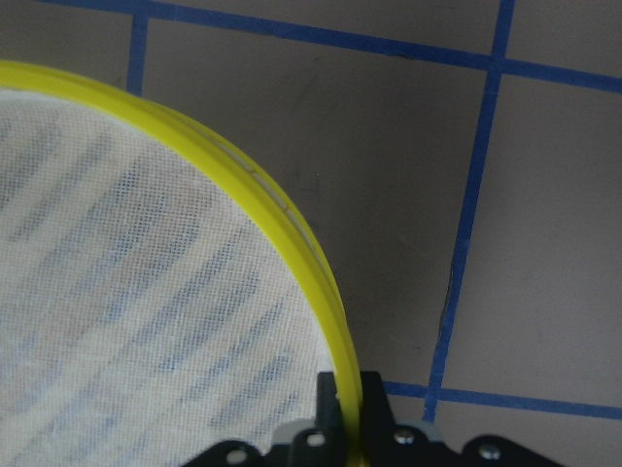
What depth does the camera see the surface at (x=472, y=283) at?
The depth is 12.7 inches.
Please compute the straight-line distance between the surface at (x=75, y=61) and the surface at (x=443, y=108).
roughly 9.6 inches
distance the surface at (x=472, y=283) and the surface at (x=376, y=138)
The distance is about 4.9 inches.
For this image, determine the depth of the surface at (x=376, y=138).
12.0 inches, roughly.
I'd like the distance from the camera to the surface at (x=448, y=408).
13.3 inches or so.
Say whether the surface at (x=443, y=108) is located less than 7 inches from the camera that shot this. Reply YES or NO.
NO
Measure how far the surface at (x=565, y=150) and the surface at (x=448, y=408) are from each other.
The distance is about 8.0 inches.
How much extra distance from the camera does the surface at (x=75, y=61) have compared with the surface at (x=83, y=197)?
4.9 inches behind.
